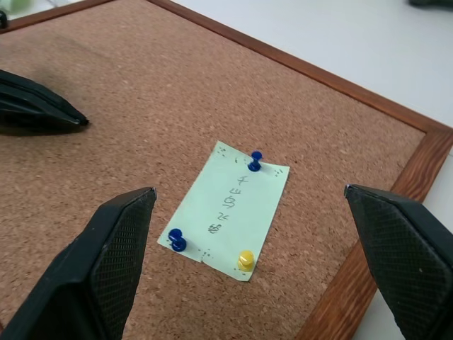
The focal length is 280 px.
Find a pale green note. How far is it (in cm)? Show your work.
Pixel: (226, 212)
Edge pixels: (188, 192), (269, 226)
Apparent span = sqrt((269 - 188)^2 + (226 - 192)^2) = 88 px
Real span ≈ 5.1 cm
Depth = focal length * real span / apparent span = 280 * 5.1 / 88 = 16.2 cm
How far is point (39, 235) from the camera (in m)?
0.144
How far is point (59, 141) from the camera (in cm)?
18.6
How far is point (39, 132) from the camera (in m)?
0.190
